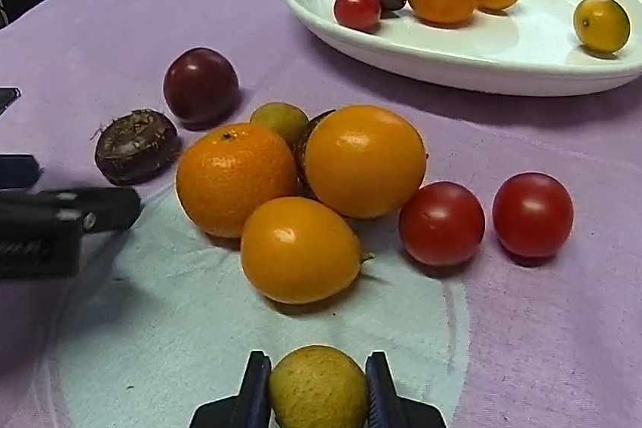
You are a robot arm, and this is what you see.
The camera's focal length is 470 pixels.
The red tomato at column 443, row 216 is placed, relative to the tan round fruit at column 317, row 386, to the right in this shot.
For the tan round fruit at column 317, row 386 to get to the white plate at column 527, row 49, it must be dragged across the image to the right.
Sliding the red tomato at column 443, row 216 over to the tan round fruit at column 317, row 386 would move it in the image in this vertical direction: down.
The tan round fruit at column 317, row 386 is the target; the vertical direction the white plate at column 527, row 49 needs to travel in the image is down.
Pushing the tan round fruit at column 317, row 386 to the white plate at column 527, row 49 moves it, in depth from the camera, farther
